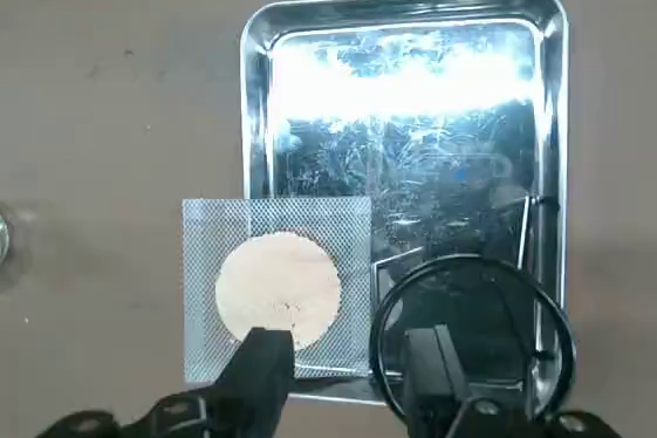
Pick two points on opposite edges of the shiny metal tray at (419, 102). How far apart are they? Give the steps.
True span: about 20.3 cm
Edge pixels: (243, 149), (565, 143)
Span in the image = sqrt((565 - 243)^2 + (149 - 143)^2) = 322 px
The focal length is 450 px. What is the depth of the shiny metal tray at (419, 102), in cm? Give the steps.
Distance = focal length * true span / span in the image = 450 * 20.3 / 322 = 28.4 cm
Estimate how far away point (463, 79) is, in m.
0.290
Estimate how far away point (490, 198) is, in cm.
29.2
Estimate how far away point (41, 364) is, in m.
0.374
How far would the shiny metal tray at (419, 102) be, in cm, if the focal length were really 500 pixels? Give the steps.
Distance = focal length * true span / span in the image = 500 * 20.3 / 322 = 31.5 cm
